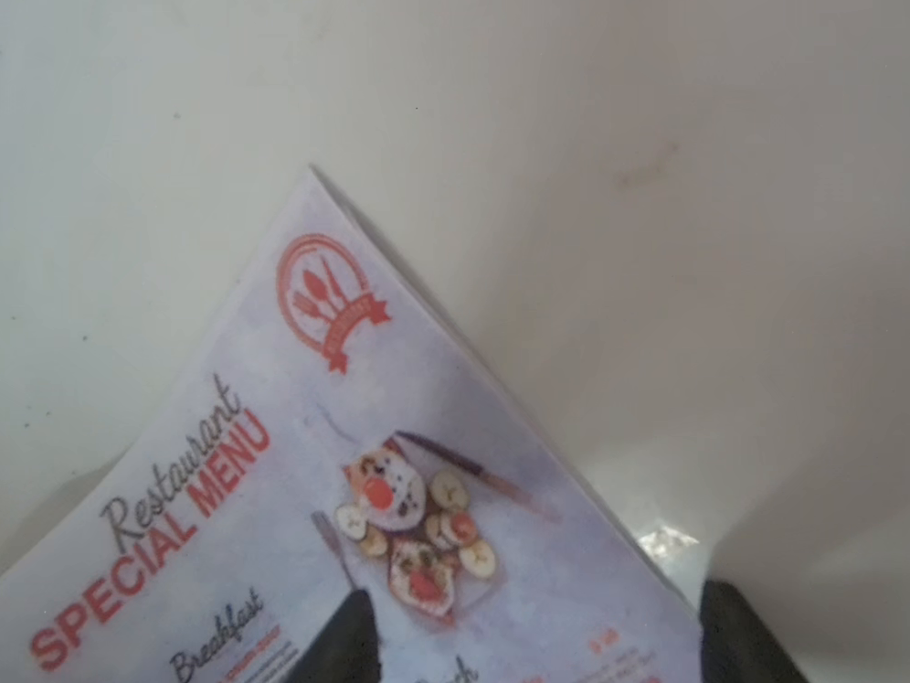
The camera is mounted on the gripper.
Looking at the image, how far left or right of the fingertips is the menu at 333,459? Left: 0.040 m
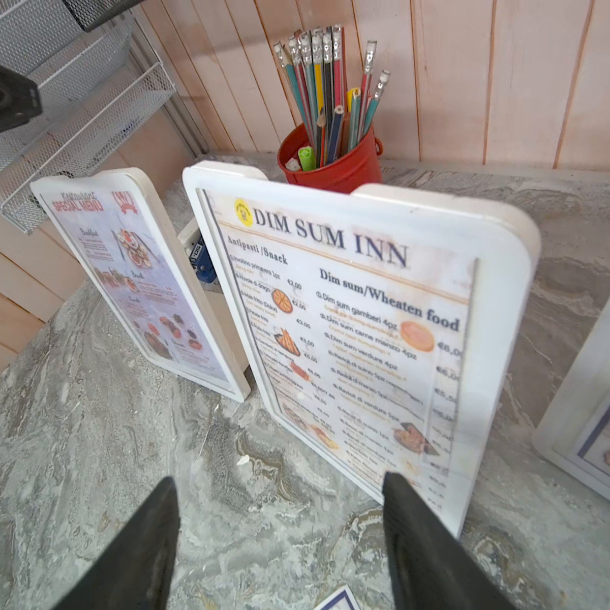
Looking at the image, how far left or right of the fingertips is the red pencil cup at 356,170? Right: 0.064 m
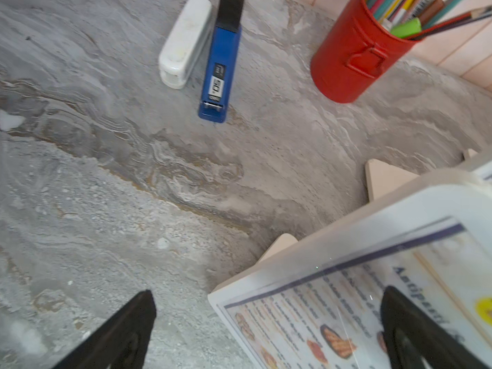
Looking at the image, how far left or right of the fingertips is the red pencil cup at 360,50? Right: 0.106 m
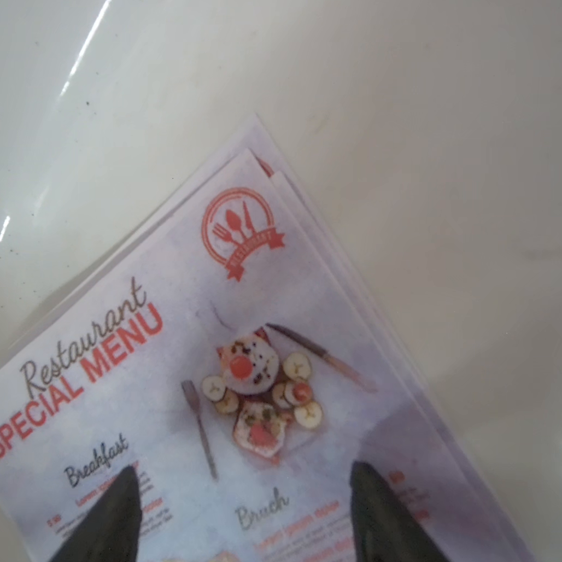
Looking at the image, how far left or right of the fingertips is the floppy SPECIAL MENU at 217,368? Left: 0.010 m
